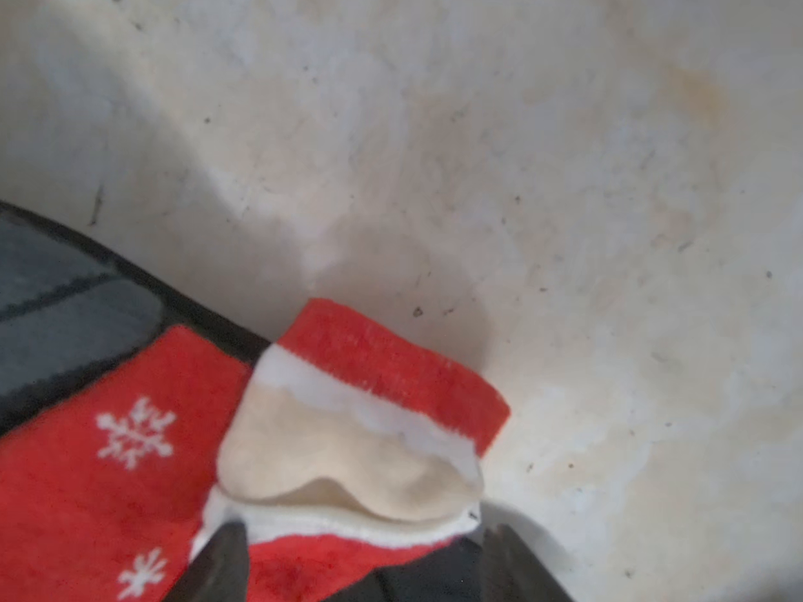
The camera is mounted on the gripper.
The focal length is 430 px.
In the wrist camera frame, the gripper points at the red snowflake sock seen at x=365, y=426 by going up.
